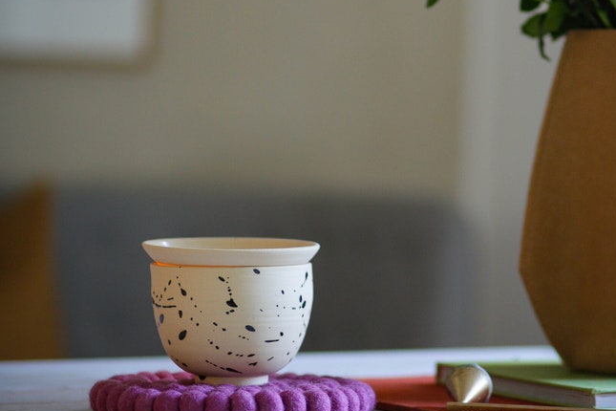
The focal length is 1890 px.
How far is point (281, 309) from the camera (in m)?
1.031
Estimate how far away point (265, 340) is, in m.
1.028
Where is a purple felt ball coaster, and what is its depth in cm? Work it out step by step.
Pixel: (231, 400)
Edges: (90, 399), (374, 402)
Size in the image = sqrt((374 - 90)^2 + (402 - 399)^2) = 284 px
Actual size ≈ 15.2 cm
Distance = focal length * actual size / size in the image = 1890 * 15.2 / 284 = 101.2 cm
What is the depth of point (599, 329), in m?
1.141
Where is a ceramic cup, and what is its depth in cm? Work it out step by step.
Pixel: (231, 303)
Edges: (154, 298), (310, 307)
Size in the image = sqrt((310 - 154)^2 + (307 - 298)^2) = 156 px
Actual size ≈ 8.5 cm
Distance = focal length * actual size / size in the image = 1890 * 8.5 / 156 = 103.0 cm
